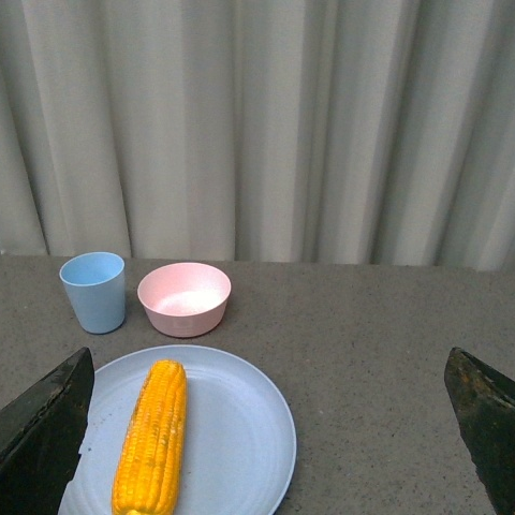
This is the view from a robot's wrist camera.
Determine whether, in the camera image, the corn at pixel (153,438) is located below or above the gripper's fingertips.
below
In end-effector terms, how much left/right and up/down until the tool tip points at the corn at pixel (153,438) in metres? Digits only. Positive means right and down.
(-0.067, 0.228)
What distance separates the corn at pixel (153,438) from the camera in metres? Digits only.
0.347
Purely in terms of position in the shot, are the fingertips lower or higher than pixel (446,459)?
higher
